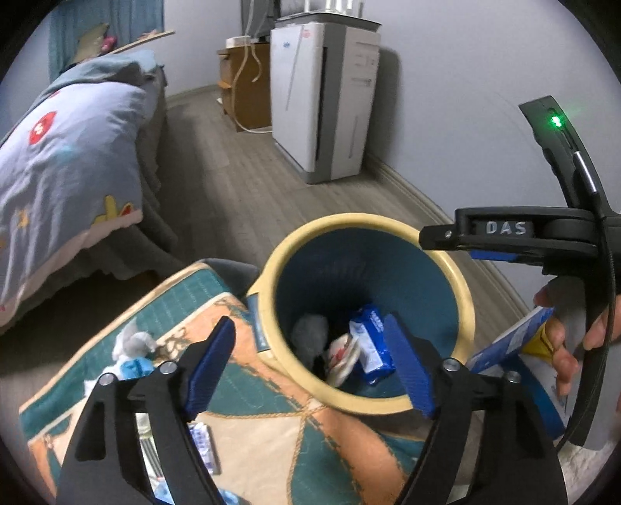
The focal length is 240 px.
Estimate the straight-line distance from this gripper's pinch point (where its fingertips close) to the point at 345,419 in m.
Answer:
0.141

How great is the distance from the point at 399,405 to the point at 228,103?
1498 mm

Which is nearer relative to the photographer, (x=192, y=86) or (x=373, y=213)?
(x=373, y=213)

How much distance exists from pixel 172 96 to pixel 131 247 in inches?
103.45

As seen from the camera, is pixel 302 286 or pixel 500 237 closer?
pixel 500 237

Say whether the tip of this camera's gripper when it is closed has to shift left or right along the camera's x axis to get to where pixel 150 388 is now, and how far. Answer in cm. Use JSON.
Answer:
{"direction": "left", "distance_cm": 5.1}

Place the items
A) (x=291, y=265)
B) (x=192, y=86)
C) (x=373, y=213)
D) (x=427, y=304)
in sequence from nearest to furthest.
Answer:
(x=291, y=265)
(x=427, y=304)
(x=373, y=213)
(x=192, y=86)

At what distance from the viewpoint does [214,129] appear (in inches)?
46.58

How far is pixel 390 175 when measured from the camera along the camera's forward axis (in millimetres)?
799

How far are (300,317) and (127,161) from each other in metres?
0.378

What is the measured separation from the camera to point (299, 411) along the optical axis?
19.5cm

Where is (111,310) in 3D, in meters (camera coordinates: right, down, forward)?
(-0.536, 0.145, 0.466)

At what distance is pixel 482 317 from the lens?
515 millimetres

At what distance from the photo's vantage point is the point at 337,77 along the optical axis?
0.545m

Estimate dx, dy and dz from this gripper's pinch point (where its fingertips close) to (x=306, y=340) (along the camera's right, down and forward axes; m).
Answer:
(-0.008, 0.107, 0.257)

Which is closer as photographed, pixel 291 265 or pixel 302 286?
pixel 291 265

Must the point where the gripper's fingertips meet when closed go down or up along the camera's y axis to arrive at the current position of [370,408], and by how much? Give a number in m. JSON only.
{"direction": "down", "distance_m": 0.098}

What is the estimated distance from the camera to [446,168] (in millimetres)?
585

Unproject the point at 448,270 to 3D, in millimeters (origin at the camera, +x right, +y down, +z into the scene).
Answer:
(185, 18, 283)

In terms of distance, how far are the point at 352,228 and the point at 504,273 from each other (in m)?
0.521

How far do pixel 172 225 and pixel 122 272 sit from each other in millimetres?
329

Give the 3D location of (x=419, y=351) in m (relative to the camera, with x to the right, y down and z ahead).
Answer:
(0.042, 0.036, 0.079)

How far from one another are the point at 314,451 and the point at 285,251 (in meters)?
0.222

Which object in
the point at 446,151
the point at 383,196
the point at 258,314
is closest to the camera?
the point at 258,314

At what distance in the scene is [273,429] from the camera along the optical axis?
0.602ft

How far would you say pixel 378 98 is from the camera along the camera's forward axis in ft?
2.274

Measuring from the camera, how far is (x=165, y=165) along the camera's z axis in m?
0.919
